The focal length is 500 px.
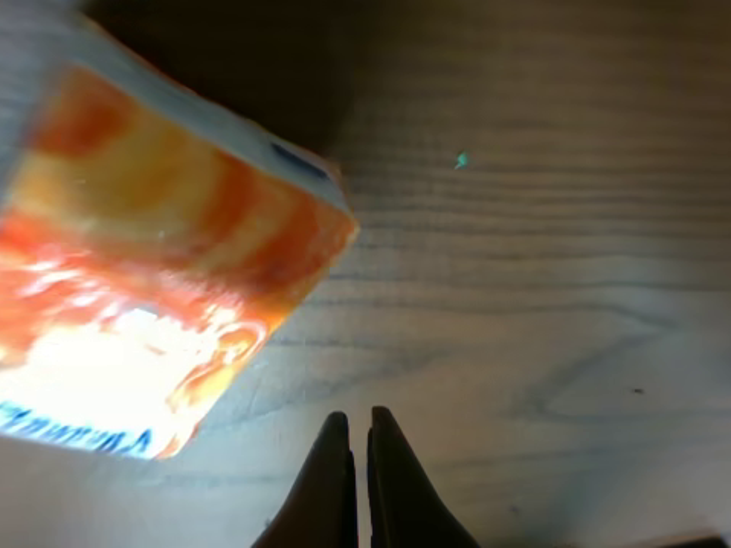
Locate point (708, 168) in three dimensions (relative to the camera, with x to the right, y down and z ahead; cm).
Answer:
(9.5, -2.9, 13.9)

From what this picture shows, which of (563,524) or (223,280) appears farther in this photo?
(563,524)

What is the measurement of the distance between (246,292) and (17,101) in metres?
0.054

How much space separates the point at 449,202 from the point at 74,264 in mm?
84

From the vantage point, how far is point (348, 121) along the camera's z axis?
0.106m

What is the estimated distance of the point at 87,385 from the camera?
91 millimetres

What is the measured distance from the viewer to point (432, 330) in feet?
0.495

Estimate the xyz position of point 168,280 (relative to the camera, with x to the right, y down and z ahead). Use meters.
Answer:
(-0.033, 0.001, 0.083)

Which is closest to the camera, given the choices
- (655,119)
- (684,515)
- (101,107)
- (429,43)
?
(101,107)

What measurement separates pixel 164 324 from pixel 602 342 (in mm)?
148

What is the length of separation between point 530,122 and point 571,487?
193 mm

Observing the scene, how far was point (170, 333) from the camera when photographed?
89 millimetres

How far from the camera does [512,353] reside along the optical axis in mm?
167

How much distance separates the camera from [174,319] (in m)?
0.088

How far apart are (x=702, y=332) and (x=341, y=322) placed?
0.140 m

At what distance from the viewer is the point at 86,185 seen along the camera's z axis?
7.2cm

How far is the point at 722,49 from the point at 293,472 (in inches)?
6.91

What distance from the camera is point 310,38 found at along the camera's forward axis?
9.4 centimetres

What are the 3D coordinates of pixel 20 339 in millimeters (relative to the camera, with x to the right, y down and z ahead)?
(-59, 11, 82)

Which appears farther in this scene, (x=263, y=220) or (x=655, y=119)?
(x=655, y=119)

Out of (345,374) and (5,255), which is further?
(345,374)

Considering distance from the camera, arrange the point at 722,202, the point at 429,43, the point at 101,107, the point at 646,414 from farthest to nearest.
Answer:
1. the point at 646,414
2. the point at 722,202
3. the point at 429,43
4. the point at 101,107

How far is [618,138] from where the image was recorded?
125 mm
